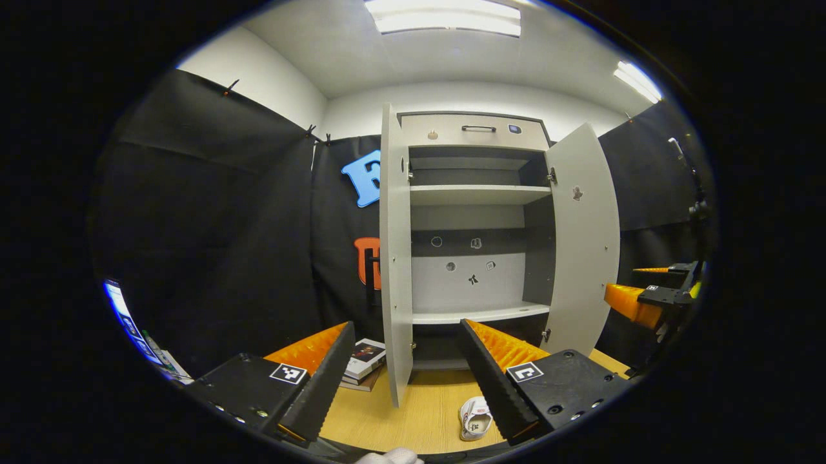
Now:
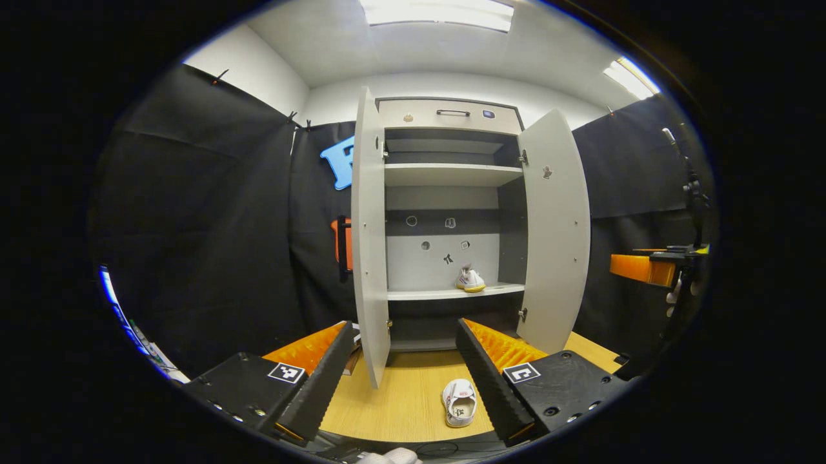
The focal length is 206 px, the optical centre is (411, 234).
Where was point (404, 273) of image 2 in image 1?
[429, 294]
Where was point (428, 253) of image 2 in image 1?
[453, 274]
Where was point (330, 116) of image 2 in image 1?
[350, 130]
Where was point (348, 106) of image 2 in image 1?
[368, 119]
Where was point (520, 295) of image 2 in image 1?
[545, 316]
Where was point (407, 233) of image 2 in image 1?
[432, 254]
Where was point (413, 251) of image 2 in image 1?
[438, 271]
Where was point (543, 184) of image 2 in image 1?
[572, 205]
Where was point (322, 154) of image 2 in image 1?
[344, 170]
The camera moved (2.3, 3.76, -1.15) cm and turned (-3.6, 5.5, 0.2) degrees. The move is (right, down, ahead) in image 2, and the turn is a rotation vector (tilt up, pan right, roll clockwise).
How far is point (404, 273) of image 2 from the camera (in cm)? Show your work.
Same point in image 1: (429, 294)
Lens distortion: too large to triangulate
Depth ≈ 77.0 cm
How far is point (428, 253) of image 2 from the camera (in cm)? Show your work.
Same point in image 1: (453, 274)
Lens distortion: small
With the camera's turn undone = (453, 274) rotated by (3.6, -5.5, -0.2) degrees = (433, 260)
Parallax in y = 260 − 253 = 7 px, too small to triangulate
Depth ≈ 77.9 cm
